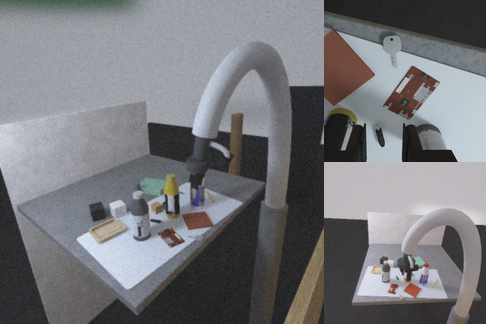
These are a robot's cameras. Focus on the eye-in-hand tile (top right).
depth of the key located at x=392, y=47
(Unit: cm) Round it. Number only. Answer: 26
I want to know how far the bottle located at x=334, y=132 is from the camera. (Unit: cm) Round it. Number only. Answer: 24
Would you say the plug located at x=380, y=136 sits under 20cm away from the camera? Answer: Nope.
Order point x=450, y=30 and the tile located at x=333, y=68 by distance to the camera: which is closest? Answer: tile located at x=333, y=68
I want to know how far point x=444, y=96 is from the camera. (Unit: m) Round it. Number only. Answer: 0.30
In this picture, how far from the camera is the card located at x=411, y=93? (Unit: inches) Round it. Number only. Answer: 12
